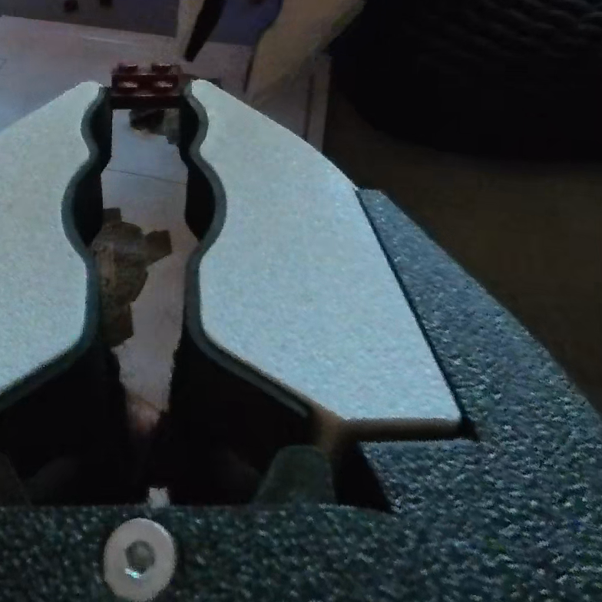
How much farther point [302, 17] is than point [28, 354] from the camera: 14.9 centimeters.
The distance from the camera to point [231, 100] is 11.3 centimeters.
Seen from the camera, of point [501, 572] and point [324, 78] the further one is point [324, 78].
